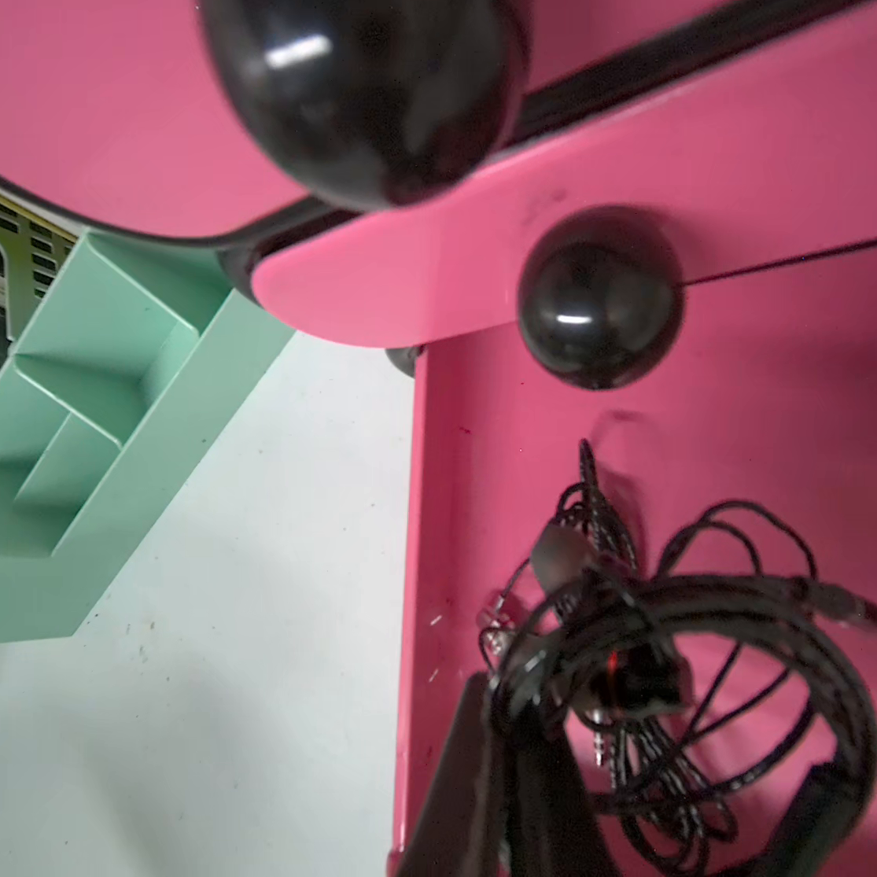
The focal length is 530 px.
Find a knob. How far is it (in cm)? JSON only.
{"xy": [597, 292], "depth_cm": 8.9}
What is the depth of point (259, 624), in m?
0.267
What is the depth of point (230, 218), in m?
0.102
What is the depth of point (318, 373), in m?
0.288
